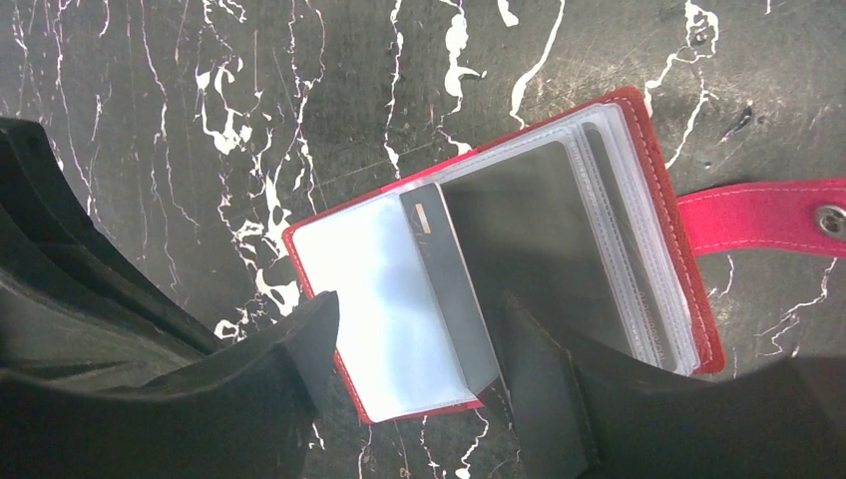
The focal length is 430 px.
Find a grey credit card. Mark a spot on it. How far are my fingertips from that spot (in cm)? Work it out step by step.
Where the fingertips would meet: at (400, 295), depth ≈ 14.9 cm
Grey credit card: at (436, 258), depth ≈ 17.3 cm
Ahead = object depth - fingertip depth = 17.3 - 14.9 = 2.4 cm
Right of the fingertips ≈ 1.3 cm
Down from the fingertips ≈ -1.2 cm
Total distance = sqrt(ahead^2 + right^2 + down^2) = sqrt(2.4^2 + 1.3^2 + (-1.2)^2) = 3.0 cm
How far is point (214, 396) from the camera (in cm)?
6.1
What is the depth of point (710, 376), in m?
0.155
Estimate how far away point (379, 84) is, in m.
0.176
